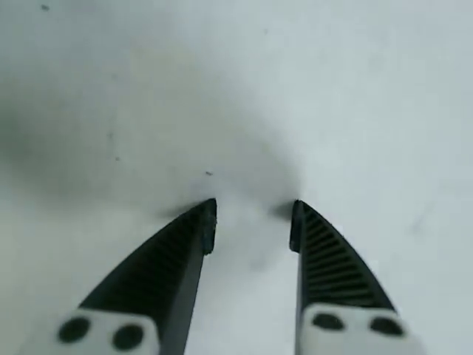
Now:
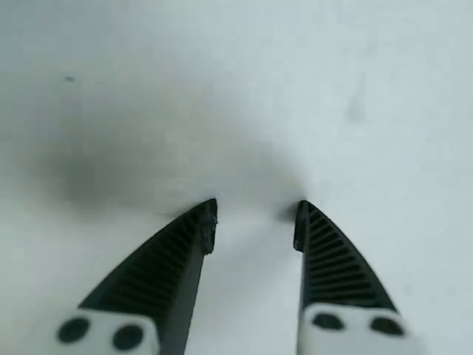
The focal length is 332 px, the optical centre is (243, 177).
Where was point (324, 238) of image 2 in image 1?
on the gripper
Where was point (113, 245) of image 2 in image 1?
hidden
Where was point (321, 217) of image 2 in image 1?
on the gripper
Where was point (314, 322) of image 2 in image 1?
on the gripper
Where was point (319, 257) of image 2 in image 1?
on the gripper
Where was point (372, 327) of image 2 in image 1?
on the gripper
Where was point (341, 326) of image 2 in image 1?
on the gripper
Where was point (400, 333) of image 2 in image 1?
on the gripper
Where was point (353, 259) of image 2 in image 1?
on the gripper
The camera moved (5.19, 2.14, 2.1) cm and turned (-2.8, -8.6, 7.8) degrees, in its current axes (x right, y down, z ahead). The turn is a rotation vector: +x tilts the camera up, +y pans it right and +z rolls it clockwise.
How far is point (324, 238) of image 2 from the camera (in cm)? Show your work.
Same point in image 1: it moves with the camera, so can't triangulate
Estimated depth ≈ 10.9 cm
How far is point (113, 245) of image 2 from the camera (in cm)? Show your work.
Same point in image 1: hidden, so can't triangulate
Estimated depth ≈ 15.1 cm
